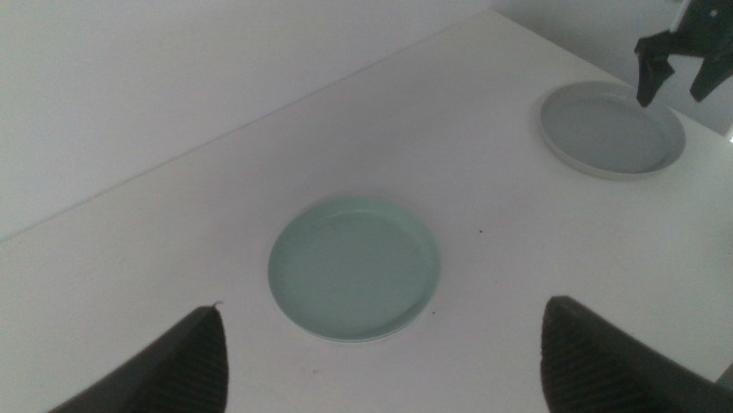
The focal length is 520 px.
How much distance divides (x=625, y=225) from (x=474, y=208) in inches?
6.72

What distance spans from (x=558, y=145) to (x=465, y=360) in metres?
0.33

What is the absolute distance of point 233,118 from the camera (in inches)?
28.04

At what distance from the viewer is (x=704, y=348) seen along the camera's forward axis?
0.50 meters

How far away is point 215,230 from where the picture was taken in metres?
0.62

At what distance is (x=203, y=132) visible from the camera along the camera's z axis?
696mm

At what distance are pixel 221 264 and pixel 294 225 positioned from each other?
0.09 metres

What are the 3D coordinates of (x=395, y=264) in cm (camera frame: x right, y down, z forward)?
(2.6, 6.1, 57.0)

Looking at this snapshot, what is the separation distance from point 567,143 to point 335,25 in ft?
1.16

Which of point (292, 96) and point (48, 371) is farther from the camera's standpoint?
point (292, 96)

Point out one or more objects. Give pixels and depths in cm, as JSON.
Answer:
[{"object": "mint green bowl", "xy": [353, 270], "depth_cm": 56.6}, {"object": "grey bowl", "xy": [609, 129], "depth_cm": 69.5}]

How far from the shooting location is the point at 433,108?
28.95 inches

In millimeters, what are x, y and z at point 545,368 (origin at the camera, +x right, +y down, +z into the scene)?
(39, 35, 116)

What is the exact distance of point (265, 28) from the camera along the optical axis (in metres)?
0.66

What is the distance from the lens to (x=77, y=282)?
577mm

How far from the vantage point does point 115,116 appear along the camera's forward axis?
1.990 ft

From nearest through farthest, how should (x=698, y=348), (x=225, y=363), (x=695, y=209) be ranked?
(x=225, y=363), (x=698, y=348), (x=695, y=209)

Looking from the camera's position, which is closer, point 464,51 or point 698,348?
point 698,348
